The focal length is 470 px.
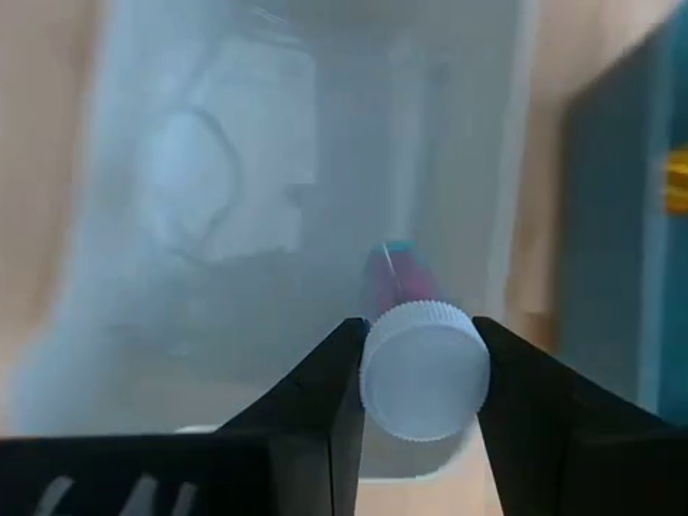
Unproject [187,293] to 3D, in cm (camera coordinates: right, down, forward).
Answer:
(-6.7, 1.5, 20.8)

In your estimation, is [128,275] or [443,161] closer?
[128,275]

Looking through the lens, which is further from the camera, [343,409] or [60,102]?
[60,102]

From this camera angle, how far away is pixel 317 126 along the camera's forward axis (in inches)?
8.64

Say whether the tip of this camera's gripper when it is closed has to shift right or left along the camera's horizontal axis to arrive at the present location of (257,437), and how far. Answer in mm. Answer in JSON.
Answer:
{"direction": "left", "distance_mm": 26}

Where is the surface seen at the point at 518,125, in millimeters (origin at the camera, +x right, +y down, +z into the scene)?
(93, -70, 241)

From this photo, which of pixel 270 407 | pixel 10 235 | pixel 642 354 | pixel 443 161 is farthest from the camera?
pixel 443 161

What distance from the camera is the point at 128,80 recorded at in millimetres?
199

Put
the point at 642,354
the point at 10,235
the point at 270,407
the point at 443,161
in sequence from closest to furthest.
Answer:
the point at 270,407, the point at 642,354, the point at 10,235, the point at 443,161

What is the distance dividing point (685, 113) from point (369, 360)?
278 mm

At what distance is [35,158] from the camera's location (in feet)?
0.647

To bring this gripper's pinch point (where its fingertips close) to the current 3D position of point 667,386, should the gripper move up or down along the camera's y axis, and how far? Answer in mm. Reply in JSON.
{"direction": "down", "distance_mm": 55}

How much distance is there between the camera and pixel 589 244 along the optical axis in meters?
0.208

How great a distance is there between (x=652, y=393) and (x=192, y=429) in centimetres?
18.7

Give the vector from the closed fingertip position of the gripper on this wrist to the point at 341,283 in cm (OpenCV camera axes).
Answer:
(-2.0, -0.7, 11.4)

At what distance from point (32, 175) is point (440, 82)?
18.5 centimetres

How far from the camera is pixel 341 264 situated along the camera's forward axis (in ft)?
0.728

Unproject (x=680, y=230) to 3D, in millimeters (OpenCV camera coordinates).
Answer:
(198, -17, 258)

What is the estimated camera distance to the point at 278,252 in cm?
21.6

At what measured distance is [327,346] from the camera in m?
0.090

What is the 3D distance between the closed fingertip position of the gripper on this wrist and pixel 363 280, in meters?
0.112

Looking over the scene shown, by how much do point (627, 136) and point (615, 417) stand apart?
0.166m

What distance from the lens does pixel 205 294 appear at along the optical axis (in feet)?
0.688

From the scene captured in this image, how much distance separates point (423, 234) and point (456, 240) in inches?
0.72

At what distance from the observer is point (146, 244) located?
0.205 meters

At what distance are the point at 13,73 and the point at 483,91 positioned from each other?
0.683 ft

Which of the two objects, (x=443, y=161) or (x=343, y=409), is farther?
(x=443, y=161)
